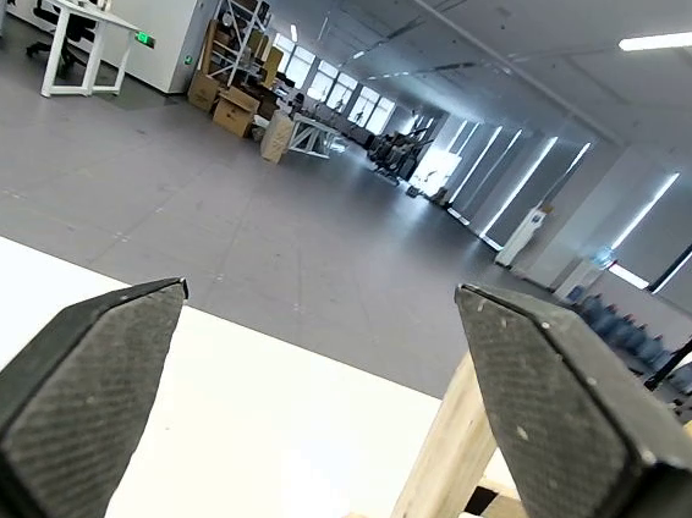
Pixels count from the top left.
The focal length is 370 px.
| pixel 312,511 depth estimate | 31 centimeters. |
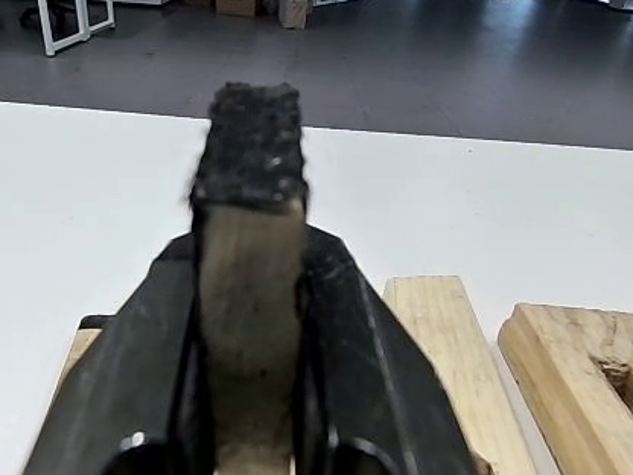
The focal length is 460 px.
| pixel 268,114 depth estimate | 7 centimeters. |
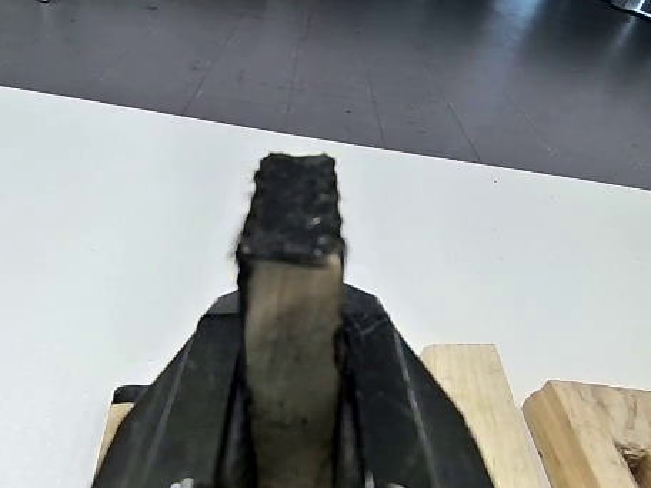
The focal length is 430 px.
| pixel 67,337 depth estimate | 21 centimeters. |
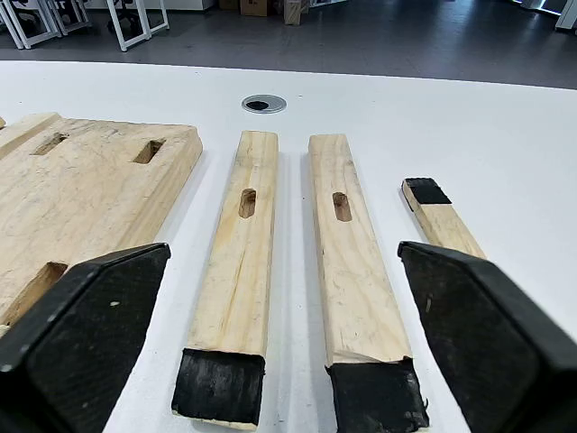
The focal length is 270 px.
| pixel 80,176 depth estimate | 20 centimeters. |
